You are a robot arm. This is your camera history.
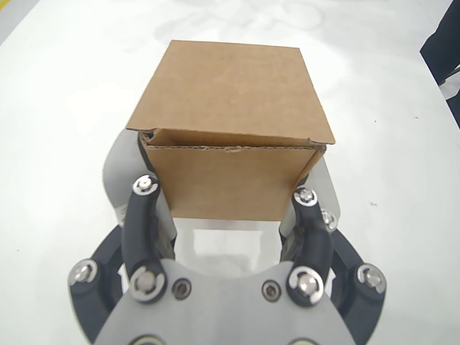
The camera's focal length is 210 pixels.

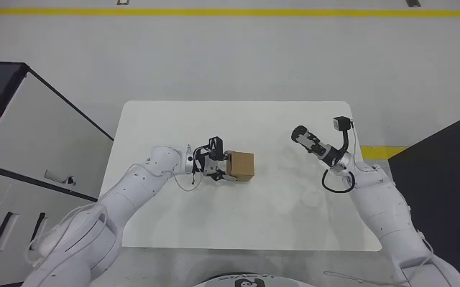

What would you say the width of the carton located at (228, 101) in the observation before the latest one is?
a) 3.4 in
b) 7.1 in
a) 3.4 in
